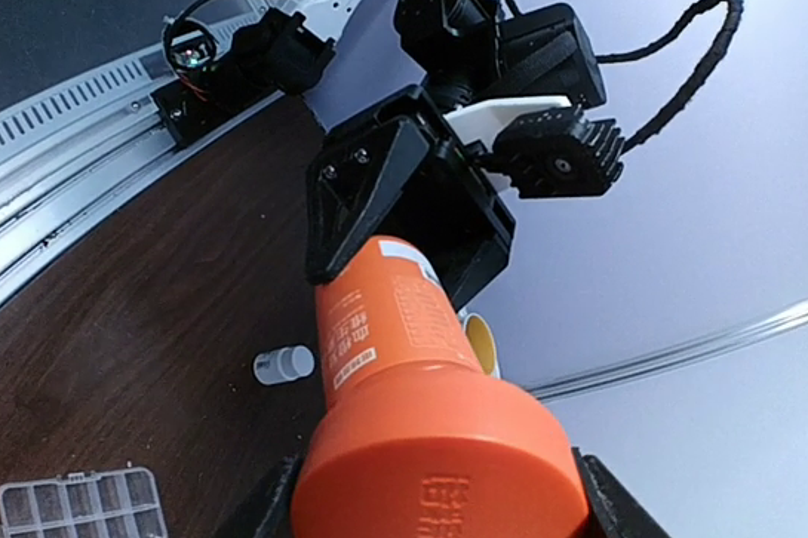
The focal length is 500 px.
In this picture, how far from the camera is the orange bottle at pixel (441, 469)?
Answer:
The photo places the orange bottle at pixel (441, 469) at a depth of 0.064 m.
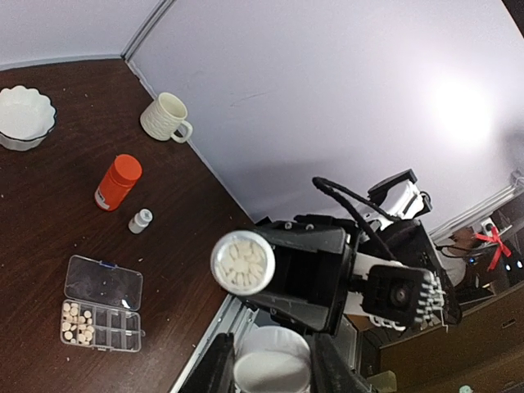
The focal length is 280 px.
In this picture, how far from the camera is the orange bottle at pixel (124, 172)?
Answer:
The photo places the orange bottle at pixel (124, 172) at a depth of 0.397 m.
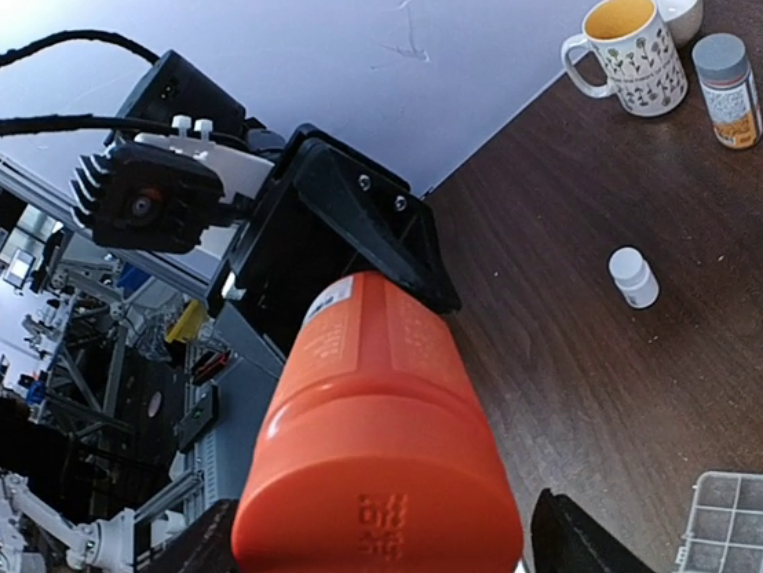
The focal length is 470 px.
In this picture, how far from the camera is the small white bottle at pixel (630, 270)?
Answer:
The photo places the small white bottle at pixel (630, 270) at a depth of 0.341 m.
